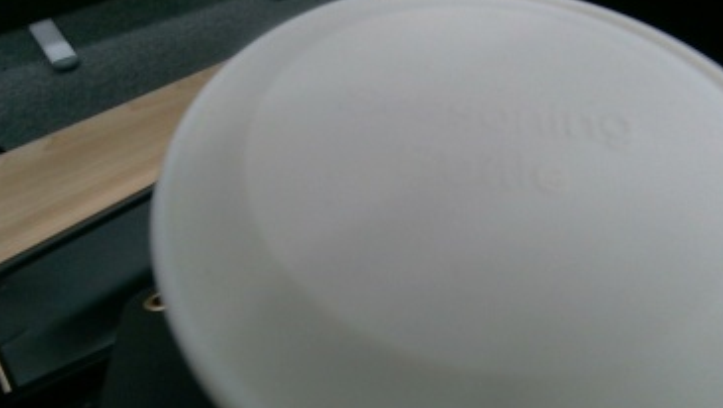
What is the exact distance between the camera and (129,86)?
123.5 centimetres

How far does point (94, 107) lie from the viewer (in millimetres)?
1175

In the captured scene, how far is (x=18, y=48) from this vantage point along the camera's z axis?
128.7cm

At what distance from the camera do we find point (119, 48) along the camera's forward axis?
4.341 feet

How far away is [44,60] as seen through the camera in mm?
1267

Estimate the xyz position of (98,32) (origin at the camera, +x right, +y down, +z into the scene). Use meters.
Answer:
(-0.826, -0.538, 1.359)

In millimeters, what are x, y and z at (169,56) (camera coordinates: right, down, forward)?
(-586, -451, 1320)

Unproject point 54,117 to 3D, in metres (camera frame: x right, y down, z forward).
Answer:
(-0.805, -0.227, 1.146)

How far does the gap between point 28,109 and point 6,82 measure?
139mm

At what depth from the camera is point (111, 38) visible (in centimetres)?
134.8

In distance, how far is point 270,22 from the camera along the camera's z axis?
4.822 ft

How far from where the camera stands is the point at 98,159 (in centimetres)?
35.8

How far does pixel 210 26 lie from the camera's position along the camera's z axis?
1.425 m
